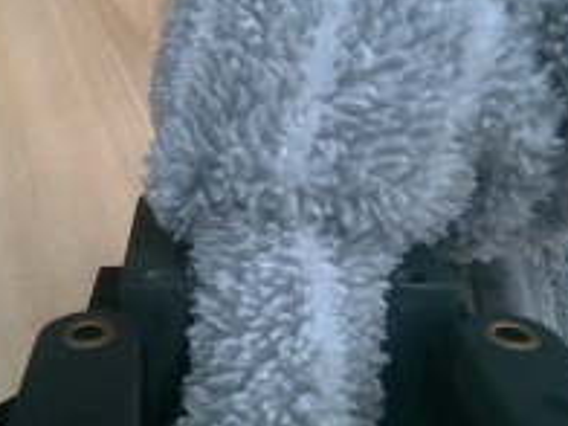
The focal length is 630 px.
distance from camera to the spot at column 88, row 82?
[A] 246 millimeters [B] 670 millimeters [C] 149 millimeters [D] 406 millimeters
[A] 246 millimeters
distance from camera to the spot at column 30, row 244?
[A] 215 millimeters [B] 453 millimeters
[A] 215 millimeters
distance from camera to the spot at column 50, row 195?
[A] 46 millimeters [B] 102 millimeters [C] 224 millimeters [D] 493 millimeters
[C] 224 millimeters
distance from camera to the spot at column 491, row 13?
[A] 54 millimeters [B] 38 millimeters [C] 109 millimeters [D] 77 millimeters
[D] 77 millimeters
